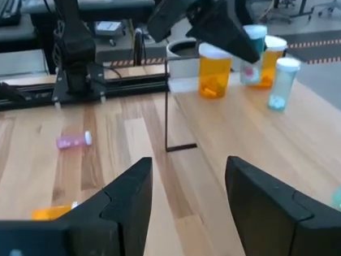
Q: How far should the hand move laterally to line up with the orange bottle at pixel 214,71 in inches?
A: 2.1 in to the right
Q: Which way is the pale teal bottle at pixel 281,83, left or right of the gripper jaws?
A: right
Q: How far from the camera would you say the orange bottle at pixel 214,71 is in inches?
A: approximately 13.5 in
